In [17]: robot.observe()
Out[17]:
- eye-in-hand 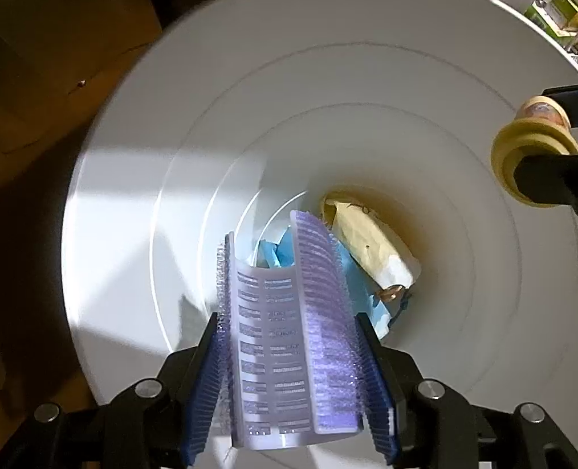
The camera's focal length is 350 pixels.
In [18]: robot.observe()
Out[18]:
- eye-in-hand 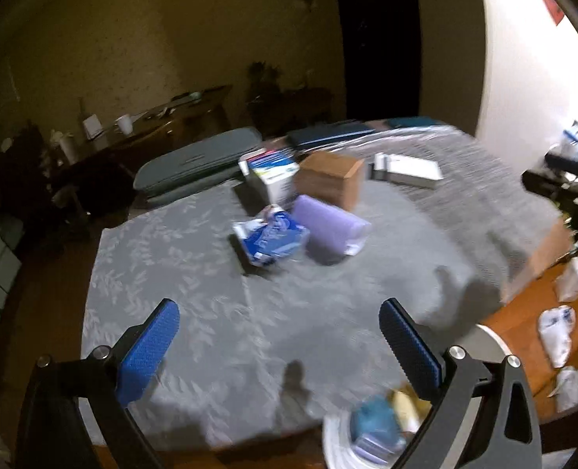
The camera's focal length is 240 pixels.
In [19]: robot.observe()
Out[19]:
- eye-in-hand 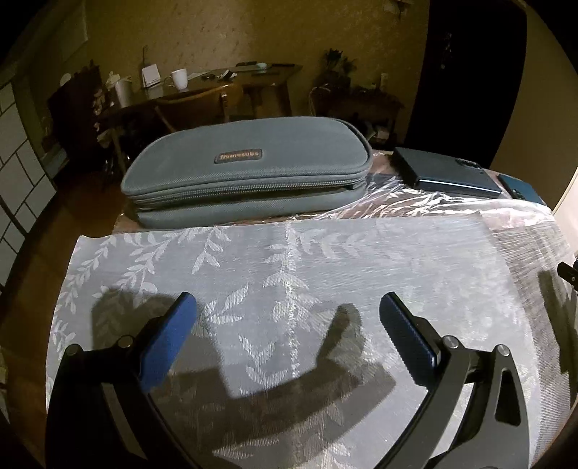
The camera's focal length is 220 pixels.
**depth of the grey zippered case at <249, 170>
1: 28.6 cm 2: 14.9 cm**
2

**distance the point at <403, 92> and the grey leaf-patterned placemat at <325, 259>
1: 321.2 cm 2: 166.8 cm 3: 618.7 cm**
2

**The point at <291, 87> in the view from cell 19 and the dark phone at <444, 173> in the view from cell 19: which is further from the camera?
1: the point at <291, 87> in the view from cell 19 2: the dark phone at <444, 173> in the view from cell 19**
1

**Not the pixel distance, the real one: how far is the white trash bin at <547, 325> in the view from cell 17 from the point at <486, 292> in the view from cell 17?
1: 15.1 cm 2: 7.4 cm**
2

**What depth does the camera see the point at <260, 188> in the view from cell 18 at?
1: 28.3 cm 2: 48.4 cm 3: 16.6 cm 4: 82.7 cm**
1

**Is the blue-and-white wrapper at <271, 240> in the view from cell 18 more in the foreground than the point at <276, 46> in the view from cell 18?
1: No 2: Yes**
2

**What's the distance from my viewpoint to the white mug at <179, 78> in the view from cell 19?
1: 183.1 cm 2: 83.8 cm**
2

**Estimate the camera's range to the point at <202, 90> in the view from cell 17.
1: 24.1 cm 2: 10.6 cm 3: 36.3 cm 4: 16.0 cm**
4

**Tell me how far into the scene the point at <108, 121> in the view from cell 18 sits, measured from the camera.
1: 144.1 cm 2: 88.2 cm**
1

